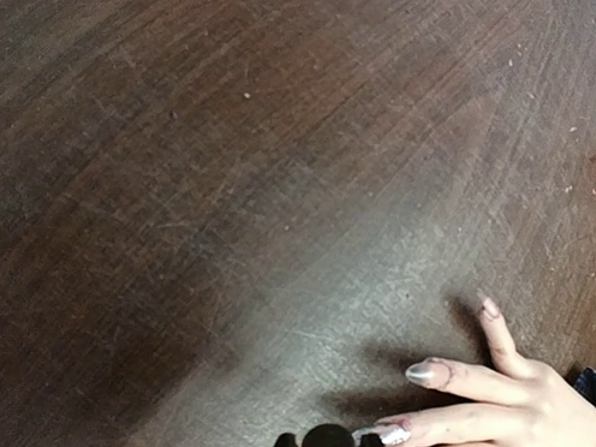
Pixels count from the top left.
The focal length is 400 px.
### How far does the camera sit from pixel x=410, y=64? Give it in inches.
6.9

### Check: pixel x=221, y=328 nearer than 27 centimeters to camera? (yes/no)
Yes.

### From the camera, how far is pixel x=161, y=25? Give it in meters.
0.132

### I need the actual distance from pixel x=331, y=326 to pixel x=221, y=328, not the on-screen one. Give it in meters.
0.042

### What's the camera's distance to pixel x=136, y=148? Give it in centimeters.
12.7

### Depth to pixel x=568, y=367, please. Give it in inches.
8.6

